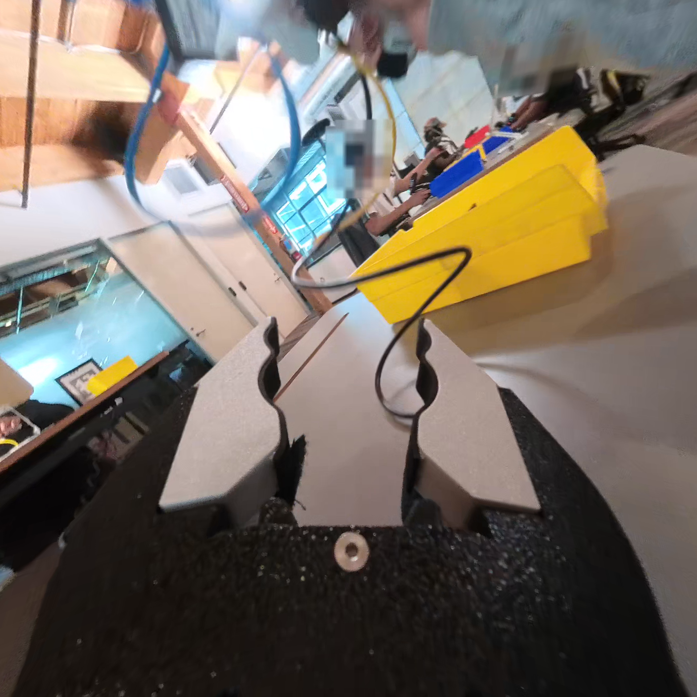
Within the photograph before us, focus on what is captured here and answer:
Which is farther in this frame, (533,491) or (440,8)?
(440,8)

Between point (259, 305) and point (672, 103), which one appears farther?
point (259, 305)

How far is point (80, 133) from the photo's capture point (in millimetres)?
3383

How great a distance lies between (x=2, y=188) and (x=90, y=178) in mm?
905

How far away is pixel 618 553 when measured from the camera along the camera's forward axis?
53mm

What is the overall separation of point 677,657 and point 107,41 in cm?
460.4

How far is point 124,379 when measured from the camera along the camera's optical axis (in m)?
1.391

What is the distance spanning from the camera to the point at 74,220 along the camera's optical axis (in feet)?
10.926

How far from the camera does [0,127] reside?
9.116 ft

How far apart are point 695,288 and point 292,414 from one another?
40.5cm

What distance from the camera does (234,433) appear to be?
0.075m

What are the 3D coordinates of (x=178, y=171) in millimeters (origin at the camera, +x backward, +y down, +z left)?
(-4452, -2689, 2590)

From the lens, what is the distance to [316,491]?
0.250m

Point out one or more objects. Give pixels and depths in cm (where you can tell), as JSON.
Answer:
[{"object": "grey counter", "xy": [565, 377], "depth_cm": 19.6}, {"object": "thin black wire", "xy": [383, 359]}, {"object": "yellow bin", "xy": [490, 245], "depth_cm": 32.2}]

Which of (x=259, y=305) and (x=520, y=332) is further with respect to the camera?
(x=259, y=305)

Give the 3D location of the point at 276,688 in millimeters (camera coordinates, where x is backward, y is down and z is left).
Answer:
(-37, 43, 9)

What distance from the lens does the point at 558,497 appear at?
0.062 m

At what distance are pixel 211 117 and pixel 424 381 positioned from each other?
19.599 feet
